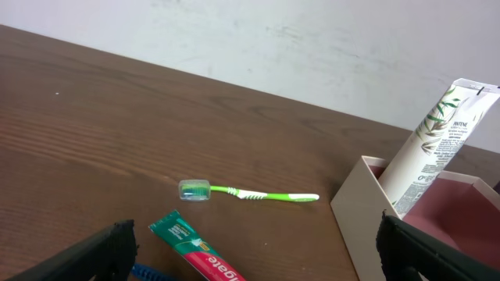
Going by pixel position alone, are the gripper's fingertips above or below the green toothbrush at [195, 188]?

Below

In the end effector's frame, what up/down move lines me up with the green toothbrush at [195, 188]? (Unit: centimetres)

11.4 cm down

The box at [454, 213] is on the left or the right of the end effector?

Right

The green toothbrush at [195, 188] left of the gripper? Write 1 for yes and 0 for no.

1

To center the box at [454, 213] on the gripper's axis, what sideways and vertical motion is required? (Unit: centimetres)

29.3 cm right and 18.2 cm down

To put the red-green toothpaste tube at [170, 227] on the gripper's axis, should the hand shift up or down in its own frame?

Down

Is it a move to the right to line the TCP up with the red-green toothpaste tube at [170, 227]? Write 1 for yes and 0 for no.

0

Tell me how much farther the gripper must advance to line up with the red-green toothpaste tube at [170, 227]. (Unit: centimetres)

12.2 cm

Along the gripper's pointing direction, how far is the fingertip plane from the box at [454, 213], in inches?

8.3 in

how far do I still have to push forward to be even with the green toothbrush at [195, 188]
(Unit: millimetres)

180 mm

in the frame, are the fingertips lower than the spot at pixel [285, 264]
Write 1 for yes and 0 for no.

0

